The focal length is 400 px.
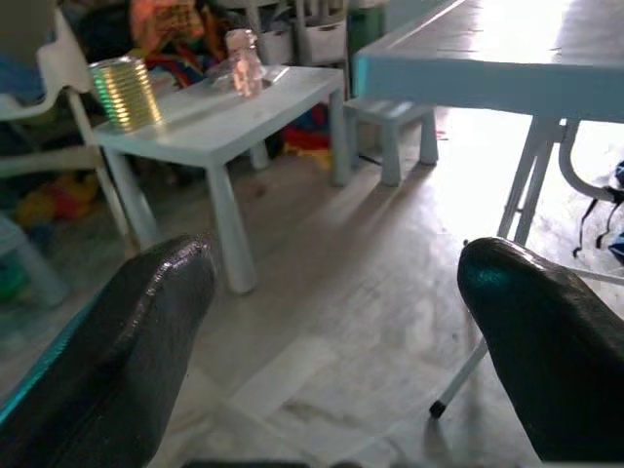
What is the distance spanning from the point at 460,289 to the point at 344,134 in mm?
1463

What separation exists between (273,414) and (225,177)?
0.562 meters

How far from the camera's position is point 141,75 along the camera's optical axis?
1087mm

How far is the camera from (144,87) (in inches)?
43.43

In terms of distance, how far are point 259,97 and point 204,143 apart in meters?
0.336

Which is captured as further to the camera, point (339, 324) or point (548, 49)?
point (339, 324)

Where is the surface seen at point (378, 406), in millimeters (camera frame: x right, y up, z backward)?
(137, -374, -858)

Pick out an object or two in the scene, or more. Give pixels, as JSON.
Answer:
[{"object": "small white table", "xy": [218, 122]}]

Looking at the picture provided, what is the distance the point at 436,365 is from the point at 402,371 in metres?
0.082

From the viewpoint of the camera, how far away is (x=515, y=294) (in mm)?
81

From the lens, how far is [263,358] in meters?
0.975

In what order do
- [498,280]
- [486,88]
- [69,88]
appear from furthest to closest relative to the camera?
[69,88], [486,88], [498,280]

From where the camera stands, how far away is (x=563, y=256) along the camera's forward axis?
1.191 metres

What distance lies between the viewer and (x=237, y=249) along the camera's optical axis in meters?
1.083

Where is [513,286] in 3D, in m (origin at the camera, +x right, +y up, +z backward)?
(0.041, -0.011, -0.082)

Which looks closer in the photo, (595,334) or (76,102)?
(595,334)

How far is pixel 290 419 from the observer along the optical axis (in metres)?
0.852

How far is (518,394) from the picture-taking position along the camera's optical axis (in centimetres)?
8.1
